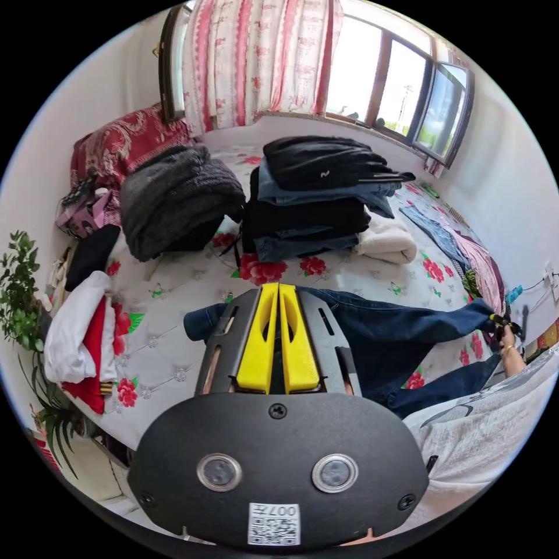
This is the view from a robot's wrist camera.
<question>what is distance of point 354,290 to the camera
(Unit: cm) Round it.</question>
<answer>49</answer>
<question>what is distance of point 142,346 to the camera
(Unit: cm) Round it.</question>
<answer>34</answer>
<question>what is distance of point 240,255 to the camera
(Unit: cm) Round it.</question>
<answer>54</answer>
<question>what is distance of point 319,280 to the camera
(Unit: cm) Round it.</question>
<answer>50</answer>
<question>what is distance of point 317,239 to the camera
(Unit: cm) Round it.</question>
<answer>50</answer>
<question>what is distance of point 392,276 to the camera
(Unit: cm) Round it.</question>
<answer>54</answer>
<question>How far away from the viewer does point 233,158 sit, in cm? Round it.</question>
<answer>113</answer>
